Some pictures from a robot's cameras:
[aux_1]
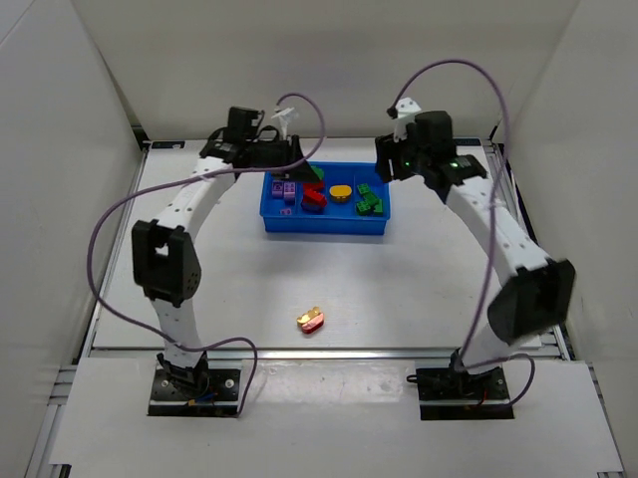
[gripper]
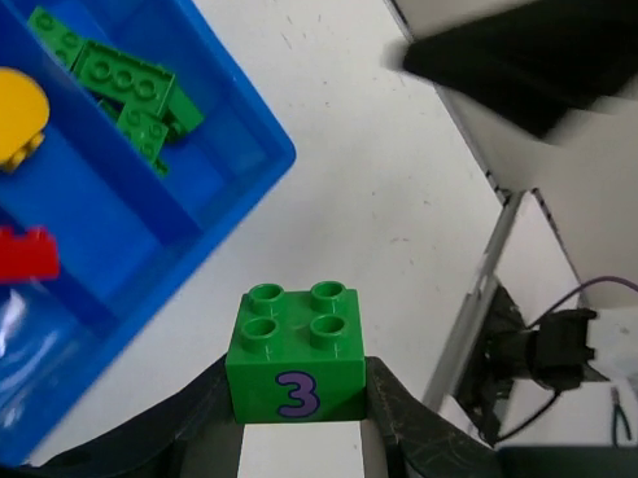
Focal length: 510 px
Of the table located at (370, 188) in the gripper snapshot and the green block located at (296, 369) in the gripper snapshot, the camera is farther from the table.
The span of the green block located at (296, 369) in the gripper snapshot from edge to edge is 32 millimeters.
